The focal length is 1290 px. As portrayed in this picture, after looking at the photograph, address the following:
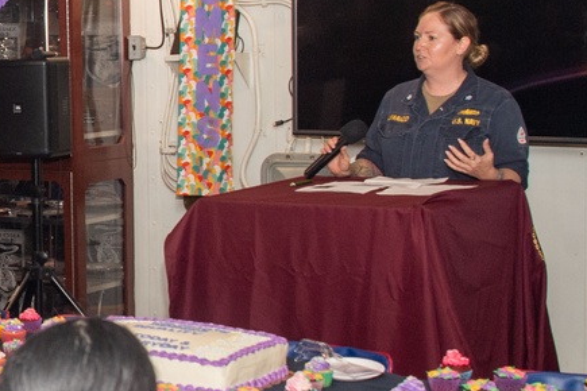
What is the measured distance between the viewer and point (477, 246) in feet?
13.9

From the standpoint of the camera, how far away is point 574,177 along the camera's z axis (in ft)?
18.0

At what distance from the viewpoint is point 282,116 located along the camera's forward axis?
6.17m

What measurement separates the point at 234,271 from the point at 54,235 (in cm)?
230

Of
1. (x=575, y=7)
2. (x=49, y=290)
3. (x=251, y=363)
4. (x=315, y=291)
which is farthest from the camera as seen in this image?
(x=49, y=290)

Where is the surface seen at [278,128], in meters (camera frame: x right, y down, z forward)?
(-0.07, -0.32, 6.18)

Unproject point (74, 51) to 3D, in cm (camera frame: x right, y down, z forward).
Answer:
(-105, -69, 623)

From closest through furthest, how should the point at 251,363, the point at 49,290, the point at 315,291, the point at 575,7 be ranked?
the point at 251,363, the point at 315,291, the point at 575,7, the point at 49,290

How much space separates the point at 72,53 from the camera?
6.22 meters

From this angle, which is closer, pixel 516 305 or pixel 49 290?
pixel 516 305

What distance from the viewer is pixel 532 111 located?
539 cm

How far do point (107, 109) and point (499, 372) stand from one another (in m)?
3.94

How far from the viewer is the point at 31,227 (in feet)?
21.5

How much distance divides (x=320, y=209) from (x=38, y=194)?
2241mm

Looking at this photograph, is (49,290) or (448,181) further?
(49,290)

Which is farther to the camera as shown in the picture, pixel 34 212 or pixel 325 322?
pixel 34 212

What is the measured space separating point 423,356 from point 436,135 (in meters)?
1.06

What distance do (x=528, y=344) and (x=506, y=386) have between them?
1665 mm

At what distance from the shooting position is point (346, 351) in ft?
11.4

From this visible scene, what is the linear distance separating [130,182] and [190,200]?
41 centimetres

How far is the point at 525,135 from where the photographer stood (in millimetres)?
4709

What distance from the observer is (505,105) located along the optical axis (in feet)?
15.4

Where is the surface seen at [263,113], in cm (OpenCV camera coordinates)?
(-14, -39, 622)
